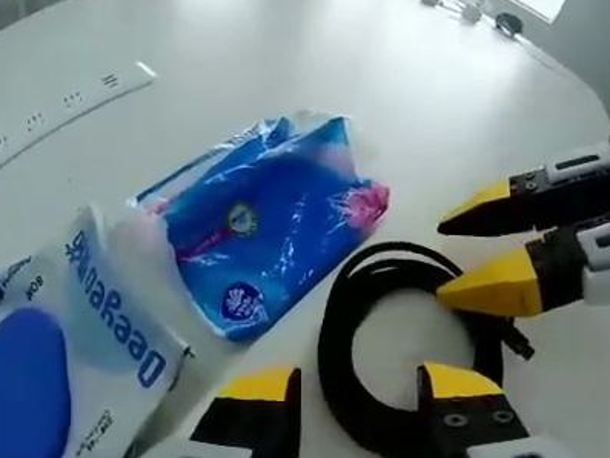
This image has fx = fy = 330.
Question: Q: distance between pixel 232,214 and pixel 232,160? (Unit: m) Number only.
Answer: 0.055

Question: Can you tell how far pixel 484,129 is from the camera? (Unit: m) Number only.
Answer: 0.307

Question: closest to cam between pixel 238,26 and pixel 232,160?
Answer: pixel 232,160

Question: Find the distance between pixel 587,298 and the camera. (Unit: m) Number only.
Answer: 0.090

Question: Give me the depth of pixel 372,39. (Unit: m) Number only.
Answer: 0.412

